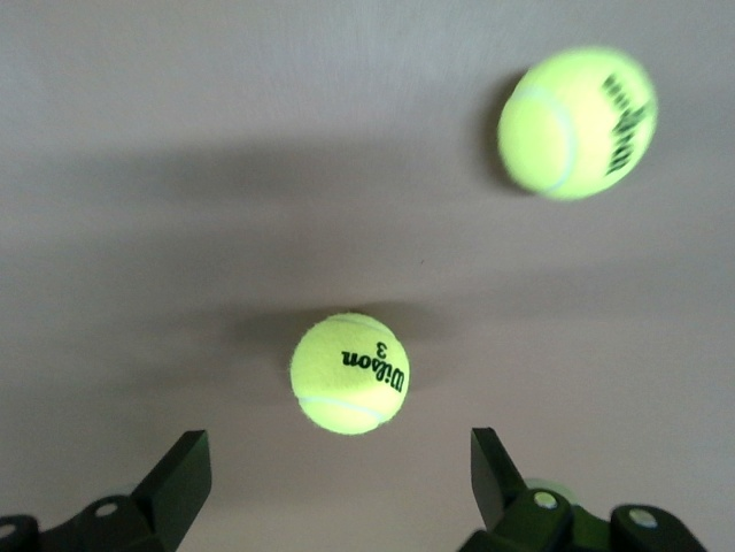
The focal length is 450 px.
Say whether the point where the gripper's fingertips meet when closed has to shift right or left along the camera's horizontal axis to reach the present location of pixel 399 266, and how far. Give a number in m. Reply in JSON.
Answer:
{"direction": "right", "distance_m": 0.028}

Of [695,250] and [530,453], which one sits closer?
[695,250]

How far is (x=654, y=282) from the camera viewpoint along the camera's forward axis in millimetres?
281

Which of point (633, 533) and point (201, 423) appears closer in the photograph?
point (633, 533)

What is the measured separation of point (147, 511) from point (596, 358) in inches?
11.06

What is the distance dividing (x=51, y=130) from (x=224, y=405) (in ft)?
0.629

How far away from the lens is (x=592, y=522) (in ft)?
0.340

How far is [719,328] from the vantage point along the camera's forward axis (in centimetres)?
29.5

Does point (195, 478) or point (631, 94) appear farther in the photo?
point (631, 94)

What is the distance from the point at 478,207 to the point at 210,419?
0.740 ft

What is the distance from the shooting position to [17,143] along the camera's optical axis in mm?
237

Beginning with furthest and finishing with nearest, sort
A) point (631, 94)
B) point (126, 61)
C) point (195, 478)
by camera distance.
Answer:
point (126, 61)
point (631, 94)
point (195, 478)

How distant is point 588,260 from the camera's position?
10.77 inches

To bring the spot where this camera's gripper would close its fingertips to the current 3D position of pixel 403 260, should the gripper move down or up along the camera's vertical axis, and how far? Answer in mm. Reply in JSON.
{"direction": "up", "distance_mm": 70}

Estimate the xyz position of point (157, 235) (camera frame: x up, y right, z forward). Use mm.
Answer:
(25, -123, 257)

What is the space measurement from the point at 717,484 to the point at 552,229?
0.262 meters

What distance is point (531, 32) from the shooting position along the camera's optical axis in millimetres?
228

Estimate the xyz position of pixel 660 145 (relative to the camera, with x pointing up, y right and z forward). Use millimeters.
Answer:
(75, 166, 251)

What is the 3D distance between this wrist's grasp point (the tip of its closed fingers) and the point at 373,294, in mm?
124

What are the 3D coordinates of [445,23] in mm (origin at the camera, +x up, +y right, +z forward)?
(130, 38, 225)

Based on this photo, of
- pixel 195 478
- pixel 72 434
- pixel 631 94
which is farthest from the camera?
pixel 72 434

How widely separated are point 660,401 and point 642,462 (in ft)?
0.182

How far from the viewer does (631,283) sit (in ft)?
0.920

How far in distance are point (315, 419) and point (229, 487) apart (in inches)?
5.11

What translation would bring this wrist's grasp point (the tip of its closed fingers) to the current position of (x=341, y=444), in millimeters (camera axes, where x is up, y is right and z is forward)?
(-59, -9, 153)

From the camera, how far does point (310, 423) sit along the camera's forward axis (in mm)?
309

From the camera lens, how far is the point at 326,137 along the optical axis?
9.54 inches
